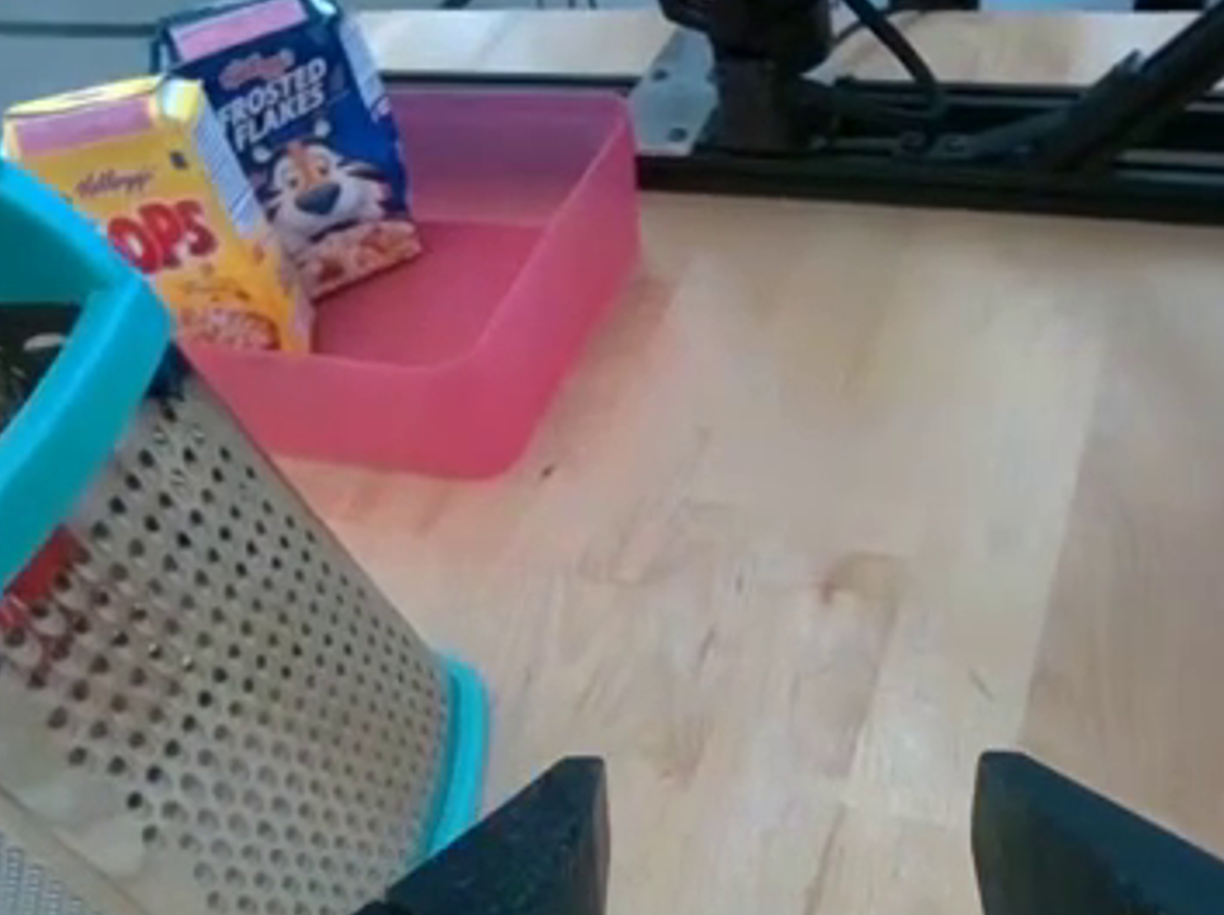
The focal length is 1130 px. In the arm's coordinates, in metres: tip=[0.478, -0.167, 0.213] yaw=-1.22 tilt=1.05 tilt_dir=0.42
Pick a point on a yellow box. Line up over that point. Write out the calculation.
Yellow box: pixel (126, 147)
Going straight down, the gripper lands: below the picture
Offset right in the picture ≈ -0.238 m
Offset up in the picture ≈ 0.356 m
Picture right, in the arm's axes = (cos(yaw), sin(yaw)) = (cos(-1.22), sin(-1.22)) = (0.344, -0.939)
Picture up, in the arm's axes = (-sin(yaw), cos(yaw)) = (0.939, 0.344)
Move = offset right × picture right + offset up × picture up = -0.238 × (0.344, -0.939) + 0.356 × (0.939, 0.344) = (0.252, 0.346) m
New position = tip + move = (0.478, -0.167) + (0.252, 0.346) = (0.730, 0.179) m
Distance to move = √(0.252² + 0.346²) = 0.428 m
Lined up before moving (within 0.02 m)? 0.428 ≥ 0.02, so no
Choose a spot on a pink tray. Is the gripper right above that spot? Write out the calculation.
Pink tray: pixel (386, 424)
Going straight down, the gripper lands: below the picture
Offset right in the picture ≈ -0.146 m
Offset up in the picture ≈ 0.276 m
Picture right, in the arm's axes = (cos(yaw), sin(yaw)) = (cos(-1.22), sin(-1.22)) = (0.344, -0.939)
Picture up, in the arm's axes = (-sin(yaw), cos(yaw)) = (0.939, 0.344)
Move = offset right × picture right + offset up × picture up = -0.146 × (0.344, -0.939) + 0.276 × (0.939, 0.344) = (0.209, 0.232) m
New position = tip + move = (0.478, -0.167) + (0.209, 0.232) = (0.687, 0.065) m
Distance to move = √(0.209² + 0.232²) = 0.312 m
Lined up (within 0.02 m)? 0.312 ≥ 0.02, so no
